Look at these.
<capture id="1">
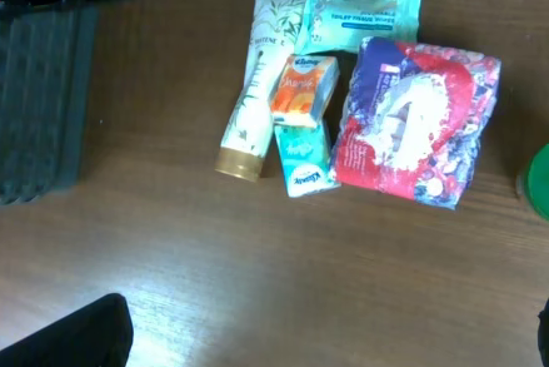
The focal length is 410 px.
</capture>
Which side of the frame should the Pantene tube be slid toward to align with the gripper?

right

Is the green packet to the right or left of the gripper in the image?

right

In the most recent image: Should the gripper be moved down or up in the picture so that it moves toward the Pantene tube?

up

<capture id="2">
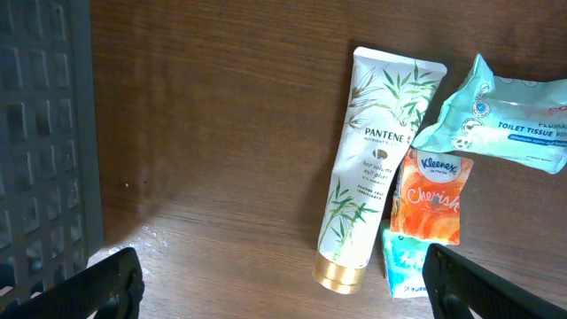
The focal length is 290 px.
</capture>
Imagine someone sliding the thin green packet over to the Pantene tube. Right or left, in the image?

left

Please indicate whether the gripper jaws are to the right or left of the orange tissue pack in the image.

left

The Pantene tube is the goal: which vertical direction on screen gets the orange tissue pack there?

up

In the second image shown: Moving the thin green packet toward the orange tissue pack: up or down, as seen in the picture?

down

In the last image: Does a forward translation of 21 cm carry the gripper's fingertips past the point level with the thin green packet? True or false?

true

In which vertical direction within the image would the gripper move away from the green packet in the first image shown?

down

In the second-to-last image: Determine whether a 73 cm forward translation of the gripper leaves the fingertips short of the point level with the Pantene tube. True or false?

false

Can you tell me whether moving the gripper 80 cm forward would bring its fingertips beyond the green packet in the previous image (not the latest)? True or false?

true

